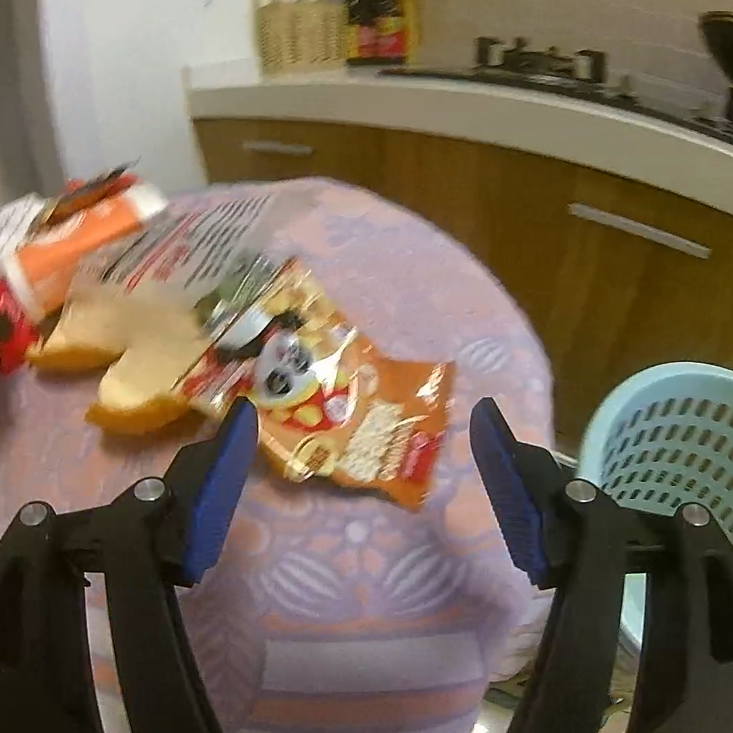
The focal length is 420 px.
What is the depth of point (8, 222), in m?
0.250
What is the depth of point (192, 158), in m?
0.681
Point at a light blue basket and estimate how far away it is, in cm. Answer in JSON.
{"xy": [679, 433], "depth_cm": 29.2}
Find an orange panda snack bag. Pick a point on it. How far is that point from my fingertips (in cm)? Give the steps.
Where the fingertips would meet: at (370, 422), depth ≈ 12.9 cm
Orange panda snack bag: at (359, 417), depth ≈ 17.5 cm
Ahead = object depth − fingertip depth = 17.5 − 12.9 = 4.6 cm
Right of the fingertips ≈ -0.4 cm
Down from the fingertips ≈ 1.1 cm
Straight-line distance = √(ahead² + right² + down²) = √(4.6² + (-0.4)² + 1.1²) = 4.7 cm
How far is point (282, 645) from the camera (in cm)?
10.5
